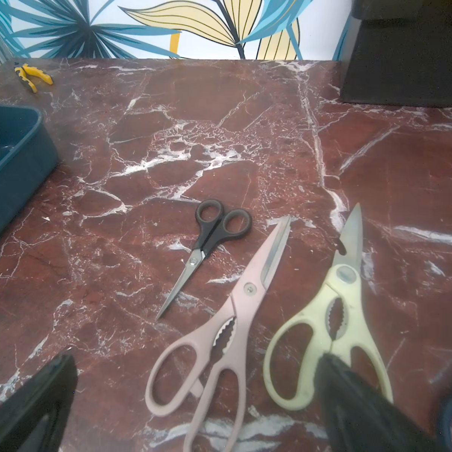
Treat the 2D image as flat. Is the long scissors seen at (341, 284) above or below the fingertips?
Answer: above
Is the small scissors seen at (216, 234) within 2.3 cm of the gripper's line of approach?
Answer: no
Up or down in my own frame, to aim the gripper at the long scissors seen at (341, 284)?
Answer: down
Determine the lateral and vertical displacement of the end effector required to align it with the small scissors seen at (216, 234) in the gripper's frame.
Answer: right: 2.2 cm, down: 4.2 cm
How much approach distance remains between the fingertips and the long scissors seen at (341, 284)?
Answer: approximately 11.0 cm
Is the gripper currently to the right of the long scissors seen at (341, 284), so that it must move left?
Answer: no
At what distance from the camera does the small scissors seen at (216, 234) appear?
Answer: approximately 26.7 cm
